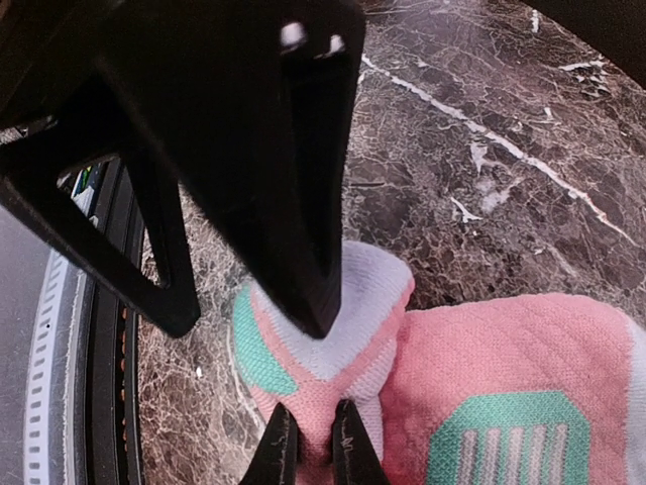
Operator: The surface at 329,95 or the surface at 533,17: which one is nearer the camera?
A: the surface at 533,17
B: the surface at 329,95
Robot: B
Operator: Order the surface at 490,241 and the surface at 581,82 by distance to the camera: which is closest?
A: the surface at 490,241
B: the surface at 581,82
Robot: A
Operator: How far from the camera would you say the surface at 583,114 is?
A: 1.5 cm
B: 14.2 cm
C: 6.8 cm
D: 3.2 cm
Robot: B
Operator: How much distance lies between the surface at 329,95 and the surface at 581,82, point to point?
A: 19.5 cm
B: 9.9 cm
Robot: A
Operator: What is the distance between the camera and the surface at 444,427?
A: 86.1 cm
B: 40.3 cm
C: 18.8 cm
D: 8.8 cm
Robot: D
Operator: How far from the camera would you say the surface at 359,414 is?
A: 17.0 cm
B: 32.9 cm
C: 8.7 cm
Robot: C
Operator: Any idea how far the surface at 533,17 is from the surface at 444,427?
A: 30.1 cm
B: 16.4 cm
C: 101.9 cm
D: 55.4 cm
Robot: A
